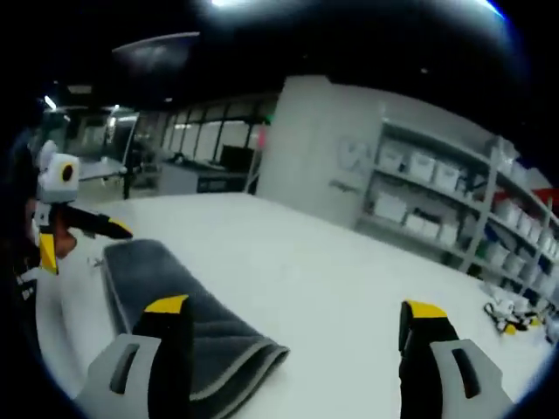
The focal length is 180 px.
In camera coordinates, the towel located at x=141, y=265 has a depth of 24 centimetres.
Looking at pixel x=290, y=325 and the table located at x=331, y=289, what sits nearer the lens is pixel x=290, y=325.
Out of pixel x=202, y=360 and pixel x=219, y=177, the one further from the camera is pixel x=219, y=177.
